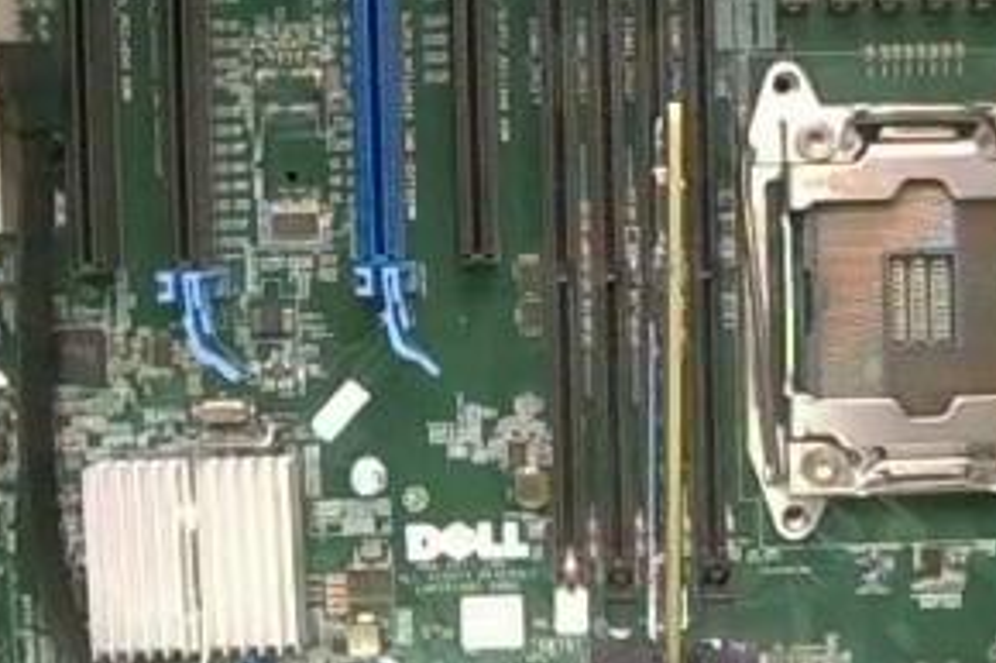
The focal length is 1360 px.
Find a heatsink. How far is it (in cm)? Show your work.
Location: (190, 537)
Endpoints: (83, 565), (300, 559)
Size in the image = √((300 − 83)² + (565 − 559)²) = 217 px
Actual size ≈ 4.6 cm
Distance from the camera = focal length × actual size / size in the image = 1360 × 4.6 / 217 = 28.8 cm
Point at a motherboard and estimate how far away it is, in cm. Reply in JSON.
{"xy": [626, 211], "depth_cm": 29.2}
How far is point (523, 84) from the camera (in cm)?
29.3
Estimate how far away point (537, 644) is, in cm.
29.7
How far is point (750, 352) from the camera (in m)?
0.29
